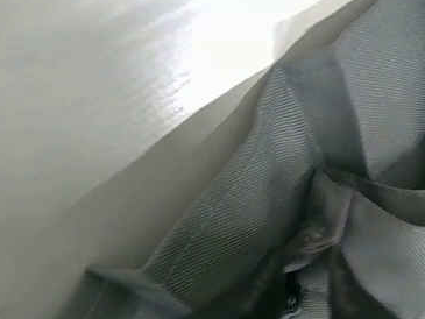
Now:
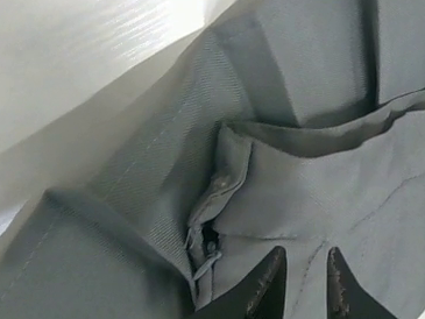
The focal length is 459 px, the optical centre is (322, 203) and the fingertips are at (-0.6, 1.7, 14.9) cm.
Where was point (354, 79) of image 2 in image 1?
out of view
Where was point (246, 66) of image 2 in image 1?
[317, 109]
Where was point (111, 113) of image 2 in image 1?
[157, 178]
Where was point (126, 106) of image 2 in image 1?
[172, 169]
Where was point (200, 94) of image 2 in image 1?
[268, 146]
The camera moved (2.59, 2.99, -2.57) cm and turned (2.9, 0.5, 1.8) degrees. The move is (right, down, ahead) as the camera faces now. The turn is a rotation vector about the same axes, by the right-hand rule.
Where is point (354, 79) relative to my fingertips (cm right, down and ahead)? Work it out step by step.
Match in image 1: out of view, so can't triangulate
Depth by eye ≈ 21.7 cm
Right of the camera = (x - centre x) · depth / focal length = (354 - 322) · 21.7 / 459 = 1.5 cm
Down from the camera = (y - centre y) · depth / focal length = (79 - 203) · 21.7 / 459 = -5.9 cm
From the fingertips = (right, down, depth) - fingertips = (1.5, -5.9, 21.7) - (-0.6, 1.7, 14.9) = (2.1, -7.6, 6.8) cm
If I closed now, would that point be between the fingertips? no
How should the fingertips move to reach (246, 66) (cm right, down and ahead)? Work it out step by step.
Match in image 1: (317, 109)
Lens distortion: small
Corrected for the turn = (317, 109) rotated by (-2.9, -0.5, -1.8) degrees = (310, 133)
Shift in y = 133 - 66 = 67 px
Pixels from centre = 133 - 203 = -70 px
Depth = (focal length · move down - pixels from centre · move ahead) / shift = (459 · 2.99 - (-70) · (-2.57)) / 67 = (1372.41 - 179.9) / 67 = 1192.51 / 67 = 17.8 cm
Right of the camera = (x - centre x) · depth / focal length = (246 - 322) · 17.8 / 459 = -2.9 cm
Down from the camera = (y - centre y) · depth / focal length = (66 - 203) · 17.8 / 459 = -5.3 cm
From the fingertips = (right, down, depth) - fingertips = (-2.9, -5.3, 17.8) - (-0.6, 1.7, 14.9) = (-2.3, -7.0, 2.9) cm
If I closed now, would that point be between the fingertips? no
